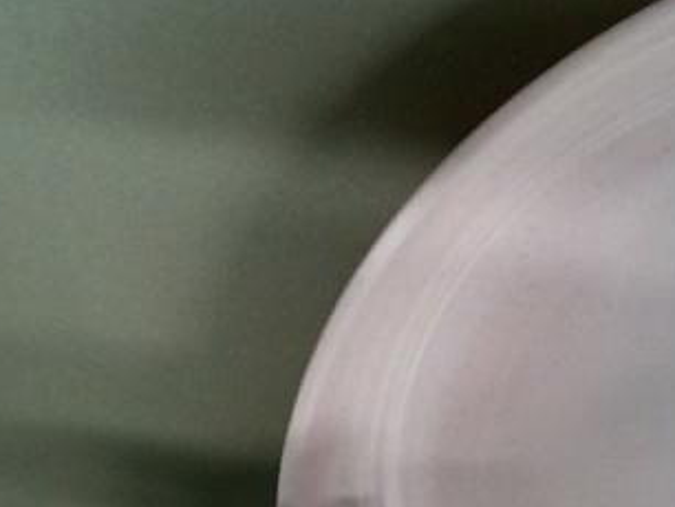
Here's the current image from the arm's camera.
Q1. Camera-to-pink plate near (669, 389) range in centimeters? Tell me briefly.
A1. Maybe 16 centimetres.

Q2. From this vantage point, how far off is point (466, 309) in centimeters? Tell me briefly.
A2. 15 centimetres.

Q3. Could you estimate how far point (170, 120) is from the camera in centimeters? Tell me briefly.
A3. Close to 14 centimetres.

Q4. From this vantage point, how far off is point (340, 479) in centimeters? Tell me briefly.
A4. The depth is 16 centimetres.

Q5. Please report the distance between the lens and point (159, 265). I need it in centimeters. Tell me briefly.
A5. Close to 15 centimetres.

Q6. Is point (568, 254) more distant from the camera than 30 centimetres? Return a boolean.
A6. False

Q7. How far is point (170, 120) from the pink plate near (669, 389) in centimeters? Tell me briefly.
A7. It's about 10 centimetres.

